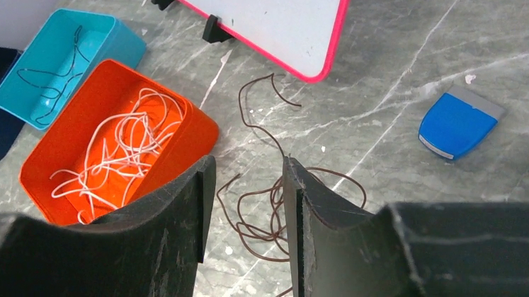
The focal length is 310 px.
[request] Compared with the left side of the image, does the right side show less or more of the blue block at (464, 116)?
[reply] more
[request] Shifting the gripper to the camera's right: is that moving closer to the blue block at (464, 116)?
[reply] yes
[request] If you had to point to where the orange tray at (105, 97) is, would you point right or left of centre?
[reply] left
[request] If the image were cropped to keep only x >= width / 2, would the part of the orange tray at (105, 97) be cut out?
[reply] yes
